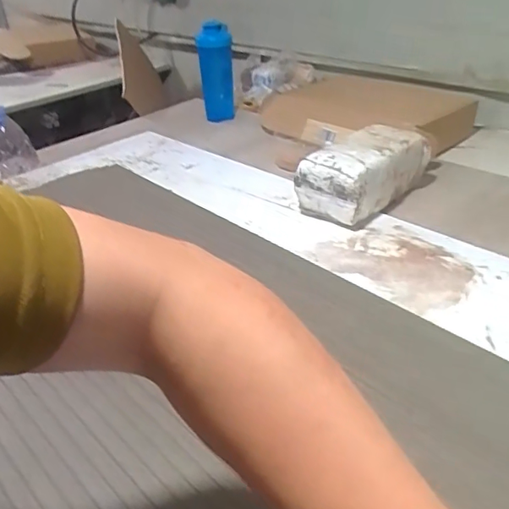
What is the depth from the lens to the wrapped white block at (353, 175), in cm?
91.7
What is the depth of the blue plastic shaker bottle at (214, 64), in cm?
135.5
